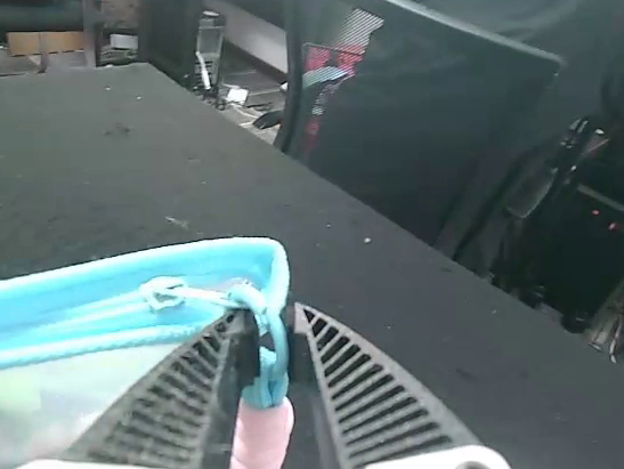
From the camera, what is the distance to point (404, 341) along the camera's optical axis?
15.77 inches

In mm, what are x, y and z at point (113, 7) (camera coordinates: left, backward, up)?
(703, -1836, 805)

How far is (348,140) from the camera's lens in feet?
2.581

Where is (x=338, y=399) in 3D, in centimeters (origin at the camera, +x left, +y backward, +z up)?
(-0.5, -9.8, -3.1)

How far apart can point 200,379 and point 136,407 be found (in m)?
0.013

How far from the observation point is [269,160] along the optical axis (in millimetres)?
575

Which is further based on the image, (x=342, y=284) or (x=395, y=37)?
(x=395, y=37)

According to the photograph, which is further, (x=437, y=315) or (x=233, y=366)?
(x=437, y=315)

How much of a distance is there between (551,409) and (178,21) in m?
1.723

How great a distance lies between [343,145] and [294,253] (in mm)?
374

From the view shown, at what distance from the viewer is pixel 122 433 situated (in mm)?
87

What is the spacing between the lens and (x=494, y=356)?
406 mm

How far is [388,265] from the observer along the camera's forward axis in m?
0.470

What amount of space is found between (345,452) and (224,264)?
8.9 cm

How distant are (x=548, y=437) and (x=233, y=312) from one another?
0.314 meters

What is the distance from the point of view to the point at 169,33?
5.802ft

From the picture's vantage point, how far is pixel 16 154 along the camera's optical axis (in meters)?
0.496

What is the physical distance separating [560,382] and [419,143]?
1.362ft

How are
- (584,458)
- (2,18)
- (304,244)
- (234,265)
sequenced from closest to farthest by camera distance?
1. (234,265)
2. (584,458)
3. (304,244)
4. (2,18)

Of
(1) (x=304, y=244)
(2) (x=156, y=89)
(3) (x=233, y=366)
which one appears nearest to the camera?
(3) (x=233, y=366)

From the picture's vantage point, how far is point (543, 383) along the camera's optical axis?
1.293 feet

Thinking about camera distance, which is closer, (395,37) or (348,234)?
(348,234)

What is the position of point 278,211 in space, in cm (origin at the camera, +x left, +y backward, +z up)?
(3.2, -50.3, 2.2)
